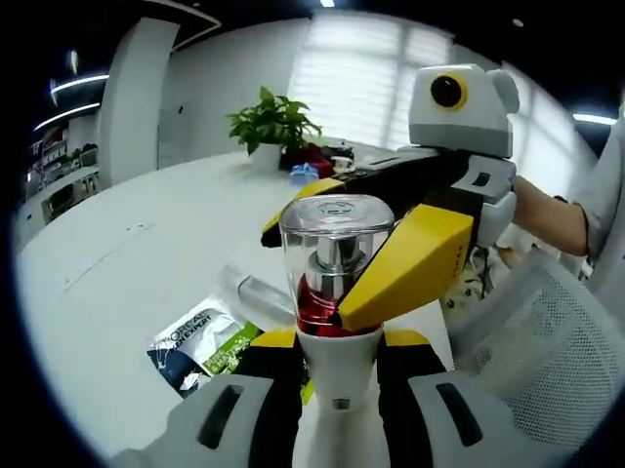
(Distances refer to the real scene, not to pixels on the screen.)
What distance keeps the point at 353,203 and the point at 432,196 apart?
0.104 ft

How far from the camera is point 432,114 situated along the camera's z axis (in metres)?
0.111

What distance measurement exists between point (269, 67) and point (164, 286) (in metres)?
2.524

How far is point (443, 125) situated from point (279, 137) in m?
0.697

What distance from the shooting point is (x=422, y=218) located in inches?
2.49

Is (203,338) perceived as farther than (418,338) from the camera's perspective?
Yes

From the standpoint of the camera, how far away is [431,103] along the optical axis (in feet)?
0.350

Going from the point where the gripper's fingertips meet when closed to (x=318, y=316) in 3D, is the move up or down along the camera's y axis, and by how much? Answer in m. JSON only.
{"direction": "up", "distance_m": 0.020}

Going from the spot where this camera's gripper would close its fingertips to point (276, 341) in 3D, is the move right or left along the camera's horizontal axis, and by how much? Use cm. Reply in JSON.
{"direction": "left", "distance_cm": 2.4}

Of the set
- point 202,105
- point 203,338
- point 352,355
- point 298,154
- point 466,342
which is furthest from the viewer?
point 202,105

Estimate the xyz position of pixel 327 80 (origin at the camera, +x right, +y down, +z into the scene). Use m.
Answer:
(-0.057, -1.670, 1.702)

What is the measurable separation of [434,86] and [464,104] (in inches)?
0.96

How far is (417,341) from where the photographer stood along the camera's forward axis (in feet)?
0.270

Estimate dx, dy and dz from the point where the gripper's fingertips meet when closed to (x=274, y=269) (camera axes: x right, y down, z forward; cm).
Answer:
(-8.2, -0.6, 16.8)

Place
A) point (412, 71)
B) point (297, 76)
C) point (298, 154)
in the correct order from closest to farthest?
point (298, 154) → point (412, 71) → point (297, 76)

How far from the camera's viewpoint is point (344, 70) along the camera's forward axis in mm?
1630

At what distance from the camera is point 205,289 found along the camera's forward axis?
0.739ft

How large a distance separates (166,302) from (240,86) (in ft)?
8.564

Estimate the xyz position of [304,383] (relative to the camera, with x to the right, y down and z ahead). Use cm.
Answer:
(-2.6, 13.0, 15.2)

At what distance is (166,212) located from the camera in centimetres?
37.5

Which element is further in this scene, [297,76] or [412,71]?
[297,76]

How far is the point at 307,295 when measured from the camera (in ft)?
0.253

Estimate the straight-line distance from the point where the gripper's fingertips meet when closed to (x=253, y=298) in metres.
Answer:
0.121

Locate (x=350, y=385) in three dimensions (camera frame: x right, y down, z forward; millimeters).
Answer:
(9, 76, 87)

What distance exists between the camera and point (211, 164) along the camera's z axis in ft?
2.877

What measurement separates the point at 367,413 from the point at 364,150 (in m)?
2.048

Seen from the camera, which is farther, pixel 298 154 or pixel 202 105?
pixel 202 105
